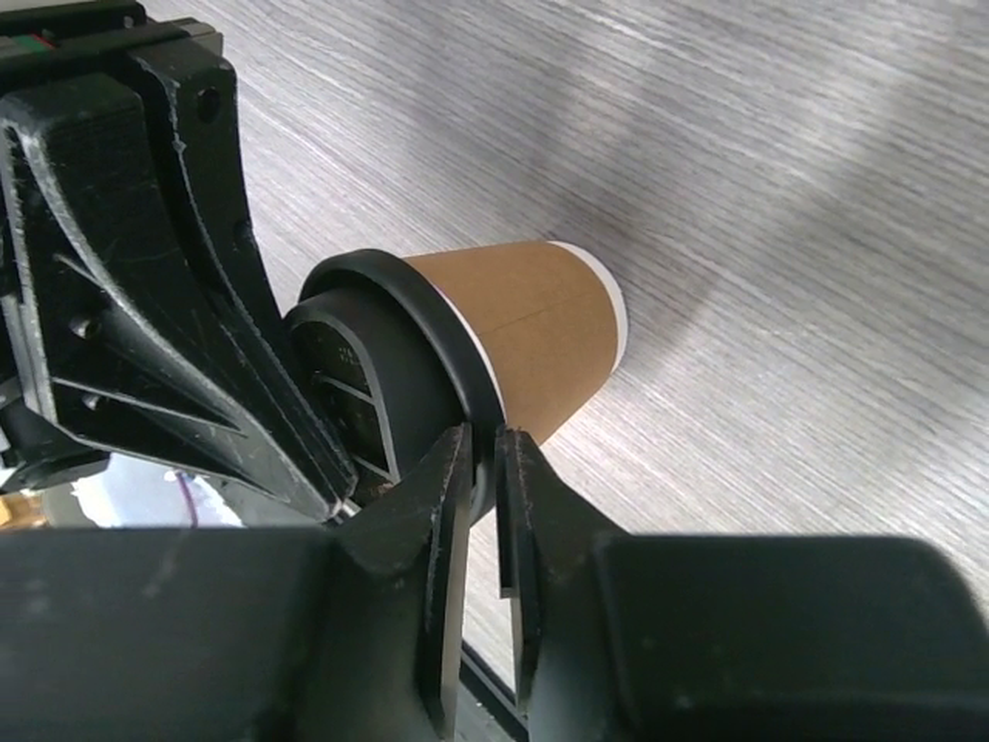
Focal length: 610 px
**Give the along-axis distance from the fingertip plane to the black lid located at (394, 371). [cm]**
1.1 centimetres

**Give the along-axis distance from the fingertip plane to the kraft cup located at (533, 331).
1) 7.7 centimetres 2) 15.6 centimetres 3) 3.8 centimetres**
3

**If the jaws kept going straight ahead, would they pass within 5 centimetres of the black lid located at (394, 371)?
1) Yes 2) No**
1

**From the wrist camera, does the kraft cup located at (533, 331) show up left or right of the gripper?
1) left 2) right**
2

